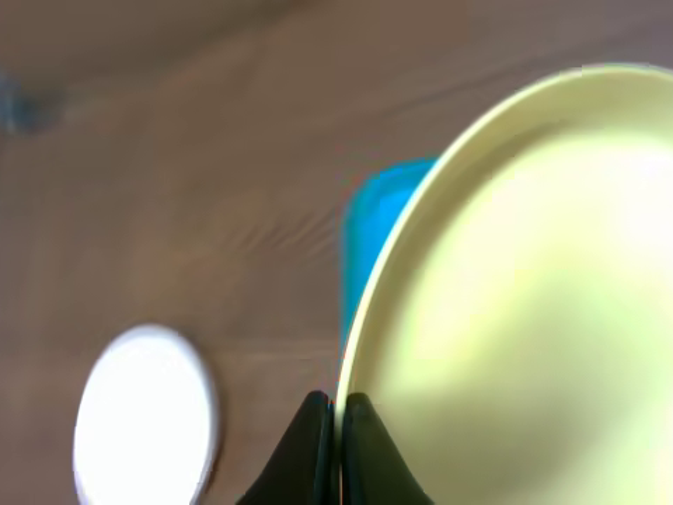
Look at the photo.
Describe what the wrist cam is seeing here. The dark gripper fingers are at the rim of a large pale yellow dish on the right. A bright blue item is partly hidden behind the dish, and a white oval object sits at lower left. The brown surface behind is blurry, with a small dark bluish thing near the left edge.
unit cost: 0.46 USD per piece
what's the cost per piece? 0.46 USD
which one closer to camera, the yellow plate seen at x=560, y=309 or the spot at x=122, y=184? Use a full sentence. In the comparison between the yellow plate seen at x=560, y=309 and the spot at x=122, y=184, the closer to the camera is the yellow plate seen at x=560, y=309.
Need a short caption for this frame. Gripper at the rim of a pale yellow dish
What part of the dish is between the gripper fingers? its rim
